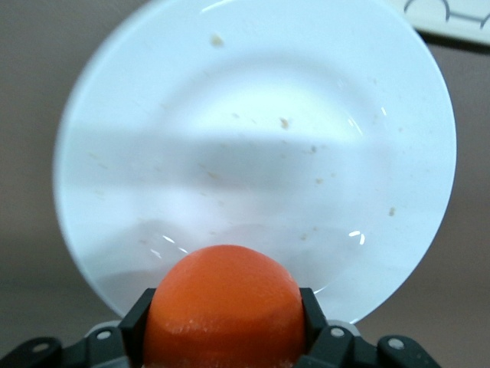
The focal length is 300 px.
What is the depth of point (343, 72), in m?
0.165
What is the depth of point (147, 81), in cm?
15.1
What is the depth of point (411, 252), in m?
0.210
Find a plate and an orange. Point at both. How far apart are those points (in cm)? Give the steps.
Plate: pixel (283, 129), depth ≈ 17.8 cm
Orange: pixel (227, 306), depth ≈ 11.3 cm
Gap across the image ≈ 8.5 cm
Depth gap = 17.8 - 11.3 = 6.5 cm
Distance = sqrt(gap across the image^2 + depth gap^2) = sqrt(8.5^2 + 6.5^2) = 10.7 cm
